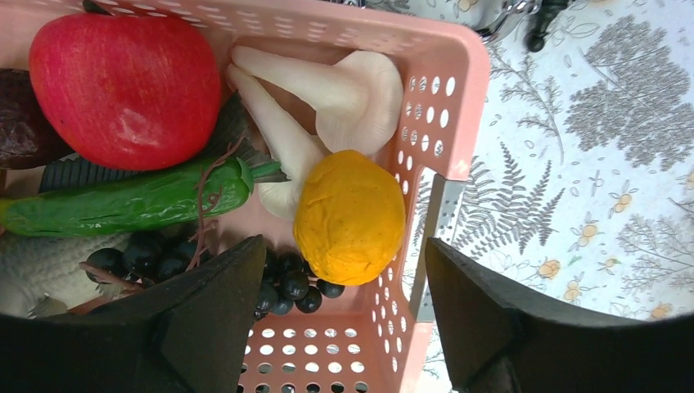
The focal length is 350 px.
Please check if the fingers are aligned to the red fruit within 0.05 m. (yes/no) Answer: No.
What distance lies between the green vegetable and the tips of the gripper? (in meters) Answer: Approx. 0.101 m.
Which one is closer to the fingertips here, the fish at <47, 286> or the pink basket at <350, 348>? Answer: The pink basket.
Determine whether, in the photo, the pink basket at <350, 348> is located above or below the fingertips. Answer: Below.
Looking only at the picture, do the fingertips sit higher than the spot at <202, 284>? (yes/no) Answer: Yes.
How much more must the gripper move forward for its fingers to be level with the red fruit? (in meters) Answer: Approx. 0.051 m.
